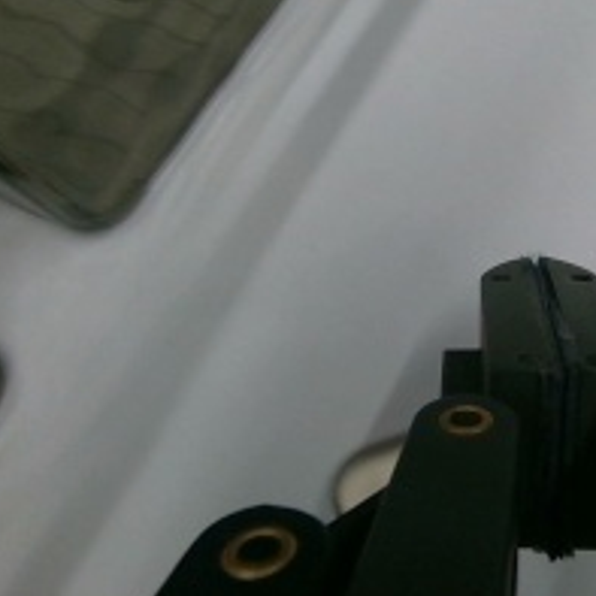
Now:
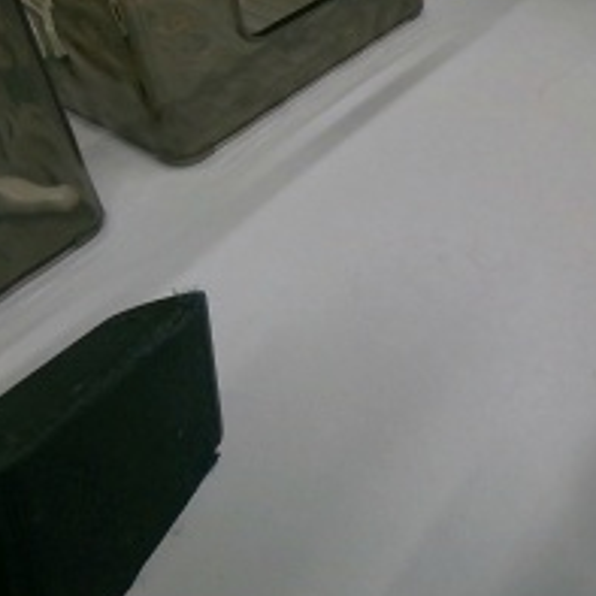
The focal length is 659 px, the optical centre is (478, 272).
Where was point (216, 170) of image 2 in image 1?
[162, 219]
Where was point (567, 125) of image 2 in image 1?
out of view
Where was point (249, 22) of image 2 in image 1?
out of view
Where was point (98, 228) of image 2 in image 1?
out of view
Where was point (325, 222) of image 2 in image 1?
[350, 298]
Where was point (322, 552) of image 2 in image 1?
out of view
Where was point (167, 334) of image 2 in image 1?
on the gripper
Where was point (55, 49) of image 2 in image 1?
out of view
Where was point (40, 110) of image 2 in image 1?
out of view
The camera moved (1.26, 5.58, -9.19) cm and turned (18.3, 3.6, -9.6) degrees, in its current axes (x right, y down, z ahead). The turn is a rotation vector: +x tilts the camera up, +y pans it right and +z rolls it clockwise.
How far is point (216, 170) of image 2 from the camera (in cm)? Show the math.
Match in image 1: (162, 219)
Lens distortion: small
Corrected for the turn = (162, 219) rotated by (-18.3, -3.6, 9.6) degrees = (101, 374)
Parallax in y = 374 − 170 = 204 px
Pixels from centre = 374 − 272 = 102 px
Depth = (focal length × move down − pixels from centre × move ahead) / parallax = (659 × 5.58 − 102 × (-9.19)) / 204 = (3677.22 − (-937.38)) / 204 = 4614.6 / 204 = 22.6 cm
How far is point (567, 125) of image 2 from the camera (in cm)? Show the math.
Match in image 1: out of view, so can't triangulate
Depth by eye ≈ 26.1 cm
